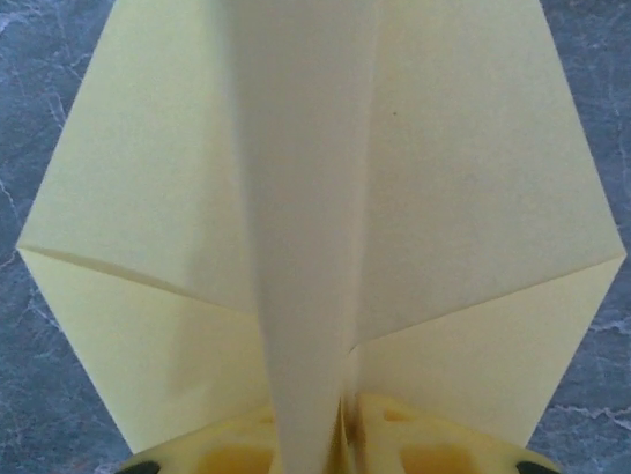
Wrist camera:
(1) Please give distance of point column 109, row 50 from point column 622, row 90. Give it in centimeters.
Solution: 10.0 cm
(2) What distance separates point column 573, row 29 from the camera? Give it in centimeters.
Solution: 8.4 cm
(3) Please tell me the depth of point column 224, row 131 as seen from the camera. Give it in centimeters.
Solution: 9.1 cm
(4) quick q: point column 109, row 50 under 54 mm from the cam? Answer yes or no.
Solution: no
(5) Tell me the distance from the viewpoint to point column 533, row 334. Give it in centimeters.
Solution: 8.6 cm
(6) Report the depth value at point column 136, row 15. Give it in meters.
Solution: 0.091 m
